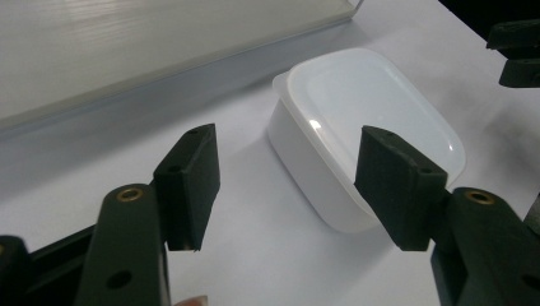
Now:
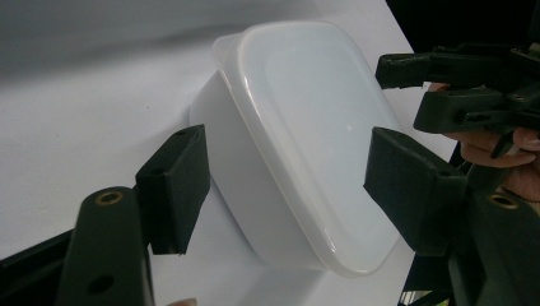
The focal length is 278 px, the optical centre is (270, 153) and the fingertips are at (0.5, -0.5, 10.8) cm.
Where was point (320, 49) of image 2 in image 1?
[353, 67]
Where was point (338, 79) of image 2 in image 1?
[371, 86]
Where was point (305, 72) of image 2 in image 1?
[340, 85]
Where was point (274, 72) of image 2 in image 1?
[315, 89]
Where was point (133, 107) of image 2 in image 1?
[232, 130]
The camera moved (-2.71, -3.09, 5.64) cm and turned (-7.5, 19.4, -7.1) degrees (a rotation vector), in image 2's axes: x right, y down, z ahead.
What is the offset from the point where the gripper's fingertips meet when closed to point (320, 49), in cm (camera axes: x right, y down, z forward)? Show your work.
In image 1: (353, 67)
Lens distortion: small
Without the rotation = (353, 67) rotated by (7.5, -19.4, 7.1) degrees = (270, 36)
Parallax in x = 270 - 320 = -50 px
Pixels from centre = 270 - 270 = 0 px
Depth = (focal length * move right - pixels from centre * move ahead) / parallax = (278 * (-2.71) - 0 * 5.64) / (-50) = (-753.38 - 0) / (-50) = -753.38 / (-50) = 15.1 cm
Right of the camera = (x - centre x) * depth / focal length = (320 - 270) * 15.1 / 278 = 2.7 cm
Down from the camera = (y - centre y) * depth / focal length = (49 - 153) * 15.1 / 278 = -5.6 cm
Offset = (right, down, depth) - fingertips = (2.7, -5.6, 15.1) - (0.5, -0.5, 10.8) = (2.2, -5.1, 4.3) cm
Is that point where the fingertips would close? no
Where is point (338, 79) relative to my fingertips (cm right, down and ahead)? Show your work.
In image 1: (371, 86)
Lens distortion: small
Without the rotation = (371, 86) rotated by (7.5, -19.4, 7.1) degrees = (284, 59)
Parallax in x = 284 - 338 = -54 px
Pixels from centre = 284 - 270 = 14 px
Depth = (focal length * move right - pixels from centre * move ahead) / parallax = (278 * (-2.71) - 14 * 5.64) / (-54) = (-753.38 - 78.96) / (-54) = -832.34 / (-54) = 15.4 cm
Right of the camera = (x - centre x) * depth / focal length = (338 - 270) * 15.4 / 278 = 3.8 cm
Down from the camera = (y - centre y) * depth / focal length = (79 - 153) * 15.4 / 278 = -4.1 cm
Offset = (right, down, depth) - fingertips = (3.8, -4.1, 15.4) - (0.5, -0.5, 10.8) = (3.3, -3.6, 4.6) cm
Is that point where the fingertips would close? no
